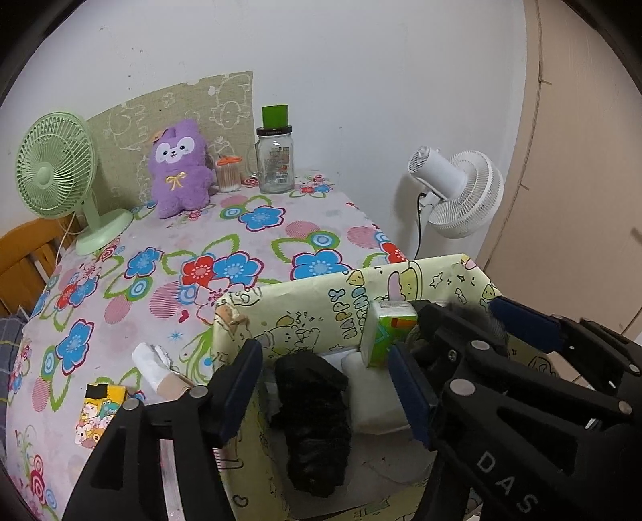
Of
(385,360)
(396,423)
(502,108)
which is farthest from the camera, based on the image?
(502,108)

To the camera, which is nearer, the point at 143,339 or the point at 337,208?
the point at 143,339

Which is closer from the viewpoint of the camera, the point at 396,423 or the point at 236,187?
the point at 396,423

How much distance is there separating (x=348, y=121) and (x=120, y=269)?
627 millimetres

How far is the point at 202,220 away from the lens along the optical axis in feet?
1.357

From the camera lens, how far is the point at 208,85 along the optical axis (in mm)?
386

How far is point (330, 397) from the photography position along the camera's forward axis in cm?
15.6

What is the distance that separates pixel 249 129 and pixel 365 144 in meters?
0.325

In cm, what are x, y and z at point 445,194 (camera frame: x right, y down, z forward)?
(34.3, -24.1, 60.3)

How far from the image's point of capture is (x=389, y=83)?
0.503 metres

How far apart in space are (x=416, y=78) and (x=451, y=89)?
151mm

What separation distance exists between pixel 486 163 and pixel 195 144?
0.718 m

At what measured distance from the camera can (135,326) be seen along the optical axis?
23.4cm

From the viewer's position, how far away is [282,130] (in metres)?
0.409

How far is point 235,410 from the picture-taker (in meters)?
0.074

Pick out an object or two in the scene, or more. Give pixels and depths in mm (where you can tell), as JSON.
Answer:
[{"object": "small yellow packet", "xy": [98, 412]}, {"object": "glass jar", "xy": [275, 160]}, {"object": "white wrapper", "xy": [154, 367], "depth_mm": 181}, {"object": "green carton", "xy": [387, 332], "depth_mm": 163}, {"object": "pale yellow cartoon-print box", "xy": [321, 304], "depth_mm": 163}, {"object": "white standing fan", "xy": [461, 192], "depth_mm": 577}]

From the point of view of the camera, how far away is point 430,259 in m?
0.176

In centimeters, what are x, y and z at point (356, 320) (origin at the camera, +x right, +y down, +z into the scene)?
(2.5, 3.1, 18.5)
